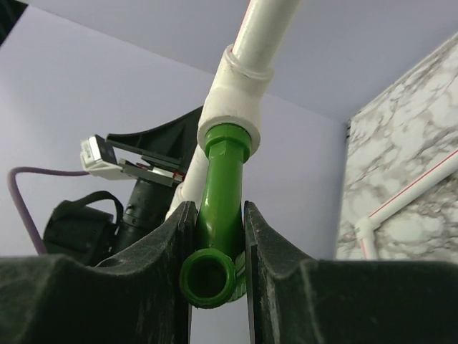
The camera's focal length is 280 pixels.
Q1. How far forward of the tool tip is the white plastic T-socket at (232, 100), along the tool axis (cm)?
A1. about 5.1 centimeters

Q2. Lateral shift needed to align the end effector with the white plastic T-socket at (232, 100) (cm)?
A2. 0.7 centimeters right

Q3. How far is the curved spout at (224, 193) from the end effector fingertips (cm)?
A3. about 1.9 centimeters

